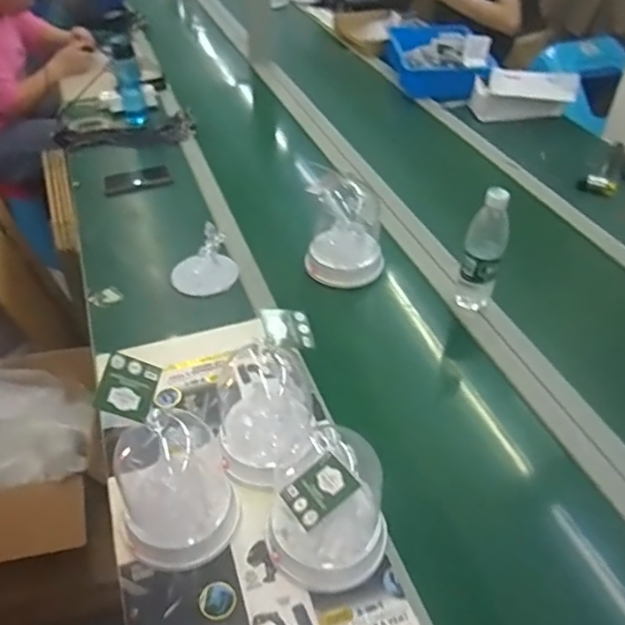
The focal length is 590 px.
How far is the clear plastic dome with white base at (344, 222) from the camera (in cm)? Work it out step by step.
Endpoints: (344, 174), (344, 289)
Real span ≈ 22.2 cm
Apparent span = 289 − 174 = 115 px
Depth = focal length × real span ÷ apparent span = 590 × 22.2 ÷ 115 = 113.9 cm
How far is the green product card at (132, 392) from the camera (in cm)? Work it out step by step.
Endpoints: (137, 358), (118, 416)
Real span ≈ 7.1 cm
Apparent span = √((137 − 118)² + (416 − 358)²) = 61 px
Depth = focal length × real span ÷ apparent span = 590 × 7.1 ÷ 61 = 68.7 cm
